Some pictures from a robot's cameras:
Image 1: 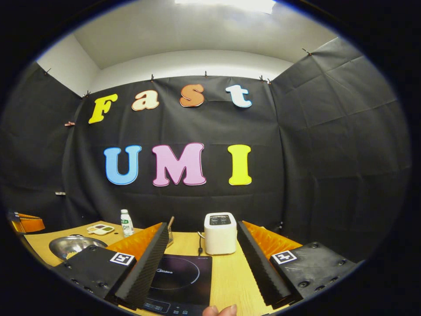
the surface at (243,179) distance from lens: 95.0 cm
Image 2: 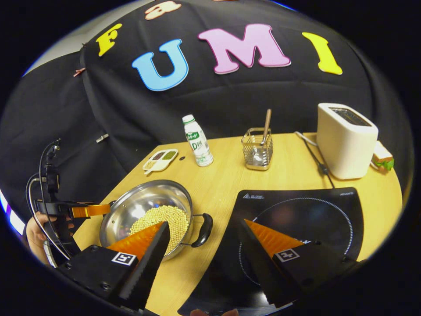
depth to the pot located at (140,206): 35.1 cm
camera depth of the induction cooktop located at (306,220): 18.6 cm
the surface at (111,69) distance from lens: 52.7 cm
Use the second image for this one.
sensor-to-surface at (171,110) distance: 73.7 cm
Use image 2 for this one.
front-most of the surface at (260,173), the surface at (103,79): the surface at (260,173)
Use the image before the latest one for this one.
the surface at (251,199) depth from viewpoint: 92.8 cm
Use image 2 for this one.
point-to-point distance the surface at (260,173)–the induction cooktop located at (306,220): 23.0 cm
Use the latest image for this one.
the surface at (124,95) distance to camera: 63.9 cm
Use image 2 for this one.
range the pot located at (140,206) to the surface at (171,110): 60.4 cm
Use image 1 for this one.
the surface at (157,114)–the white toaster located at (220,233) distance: 100.1 cm
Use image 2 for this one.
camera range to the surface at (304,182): 31.7 cm
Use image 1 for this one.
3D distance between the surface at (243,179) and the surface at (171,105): 83.6 cm
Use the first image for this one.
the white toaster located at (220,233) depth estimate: 46.7 cm
